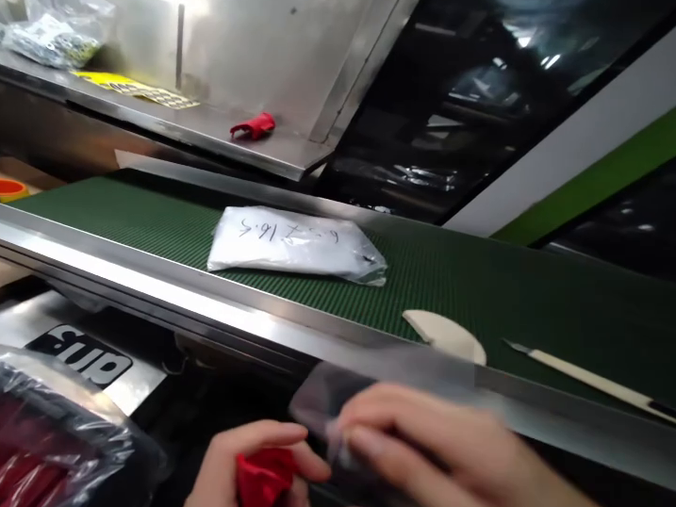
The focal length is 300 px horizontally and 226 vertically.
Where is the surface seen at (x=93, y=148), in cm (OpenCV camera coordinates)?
(-58.3, -34.3, 62.5)

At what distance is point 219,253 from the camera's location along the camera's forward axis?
370 millimetres

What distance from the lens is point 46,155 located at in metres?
0.672

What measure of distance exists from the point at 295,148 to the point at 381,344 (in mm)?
418

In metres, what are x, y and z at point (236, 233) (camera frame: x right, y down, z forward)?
(-0.141, -0.039, 0.406)

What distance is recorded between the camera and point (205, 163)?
58.8cm

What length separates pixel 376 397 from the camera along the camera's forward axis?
17.1 centimetres

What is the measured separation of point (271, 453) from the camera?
14.0 cm

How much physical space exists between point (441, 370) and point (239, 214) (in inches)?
14.54

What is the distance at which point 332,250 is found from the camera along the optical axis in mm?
432

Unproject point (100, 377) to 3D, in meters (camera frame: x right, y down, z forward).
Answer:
(-0.360, 0.255, 0.377)

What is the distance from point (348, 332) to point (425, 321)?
9.7 cm

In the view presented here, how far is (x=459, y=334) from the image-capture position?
0.361 m

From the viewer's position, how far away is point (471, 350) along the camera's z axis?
348 mm

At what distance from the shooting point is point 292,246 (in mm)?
408
